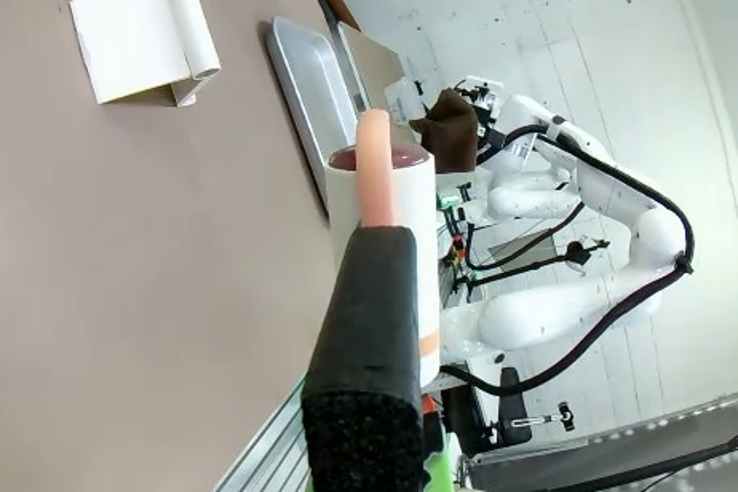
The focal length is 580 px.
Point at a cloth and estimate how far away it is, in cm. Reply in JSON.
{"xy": [449, 128], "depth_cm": 95.9}
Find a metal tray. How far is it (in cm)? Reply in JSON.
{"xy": [336, 120], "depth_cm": 106.0}
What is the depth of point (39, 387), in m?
0.330
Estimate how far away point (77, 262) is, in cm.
39.2
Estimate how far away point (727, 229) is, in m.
3.322
